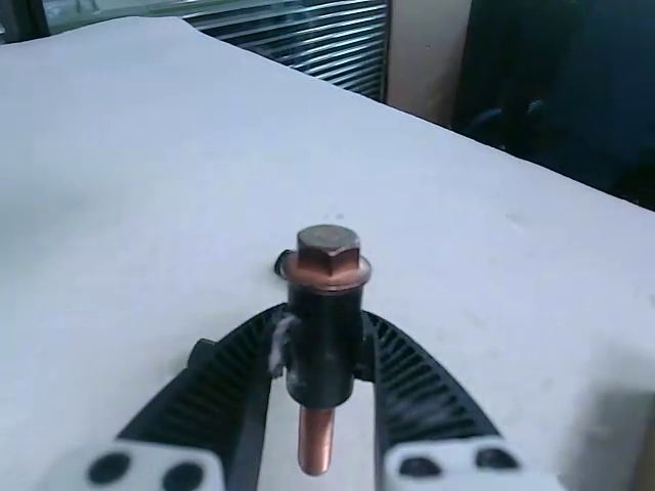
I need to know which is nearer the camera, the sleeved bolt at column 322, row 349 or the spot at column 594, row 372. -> The sleeved bolt at column 322, row 349
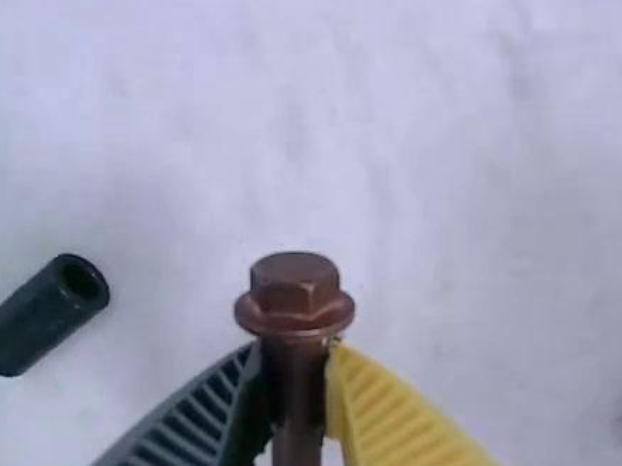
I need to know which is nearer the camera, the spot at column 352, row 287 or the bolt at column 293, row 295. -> The bolt at column 293, row 295
